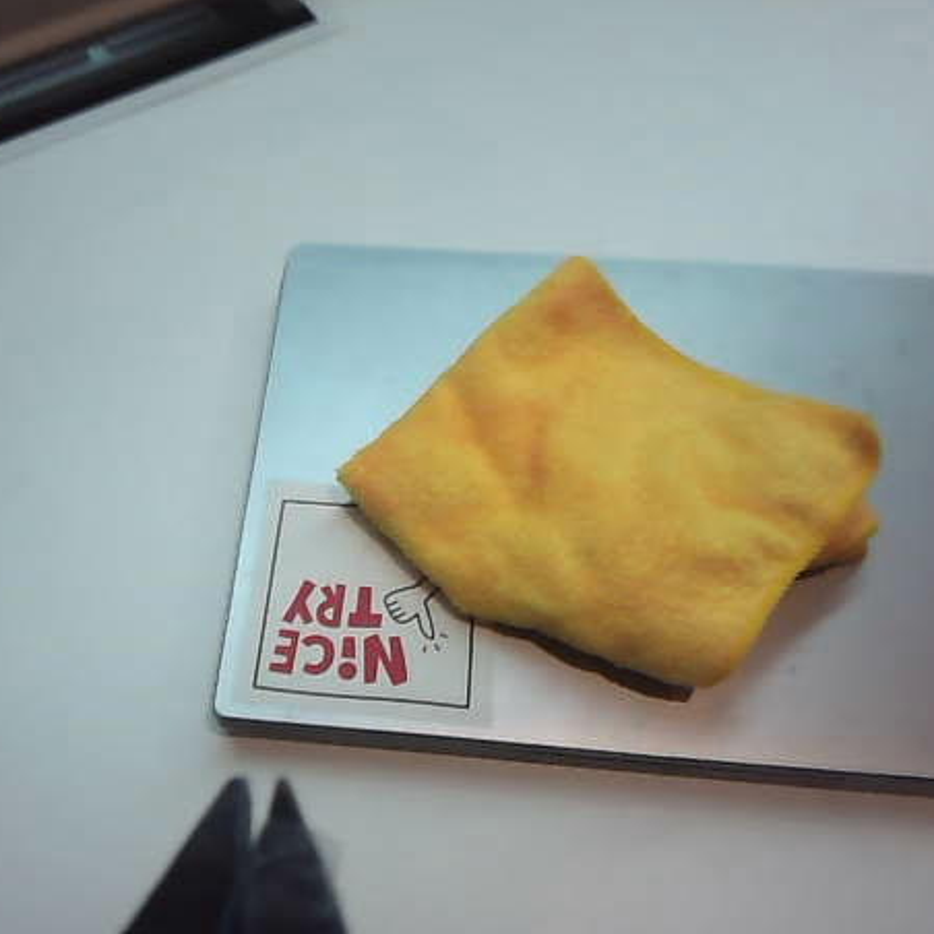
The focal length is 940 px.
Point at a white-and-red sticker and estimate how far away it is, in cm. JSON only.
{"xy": [358, 625], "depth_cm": 34.3}
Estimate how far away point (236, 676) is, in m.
0.334
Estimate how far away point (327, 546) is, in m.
0.359
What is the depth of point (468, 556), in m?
0.333
